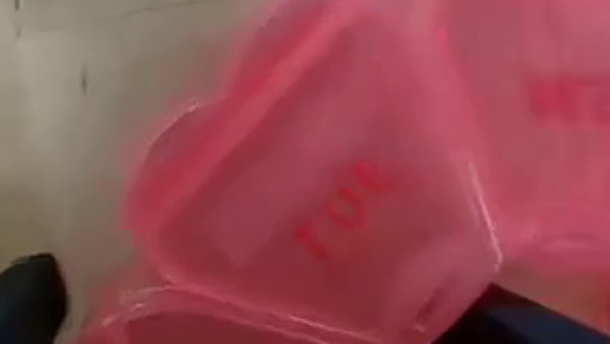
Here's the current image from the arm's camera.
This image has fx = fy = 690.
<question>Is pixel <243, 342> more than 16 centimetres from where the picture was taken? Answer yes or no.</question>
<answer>no</answer>
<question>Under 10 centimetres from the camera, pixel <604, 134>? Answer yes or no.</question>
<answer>yes</answer>
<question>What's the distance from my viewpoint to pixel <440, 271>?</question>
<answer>8.2 centimetres</answer>
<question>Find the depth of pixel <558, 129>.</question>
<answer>8.4 centimetres</answer>
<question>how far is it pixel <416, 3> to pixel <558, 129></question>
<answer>2.2 centimetres</answer>
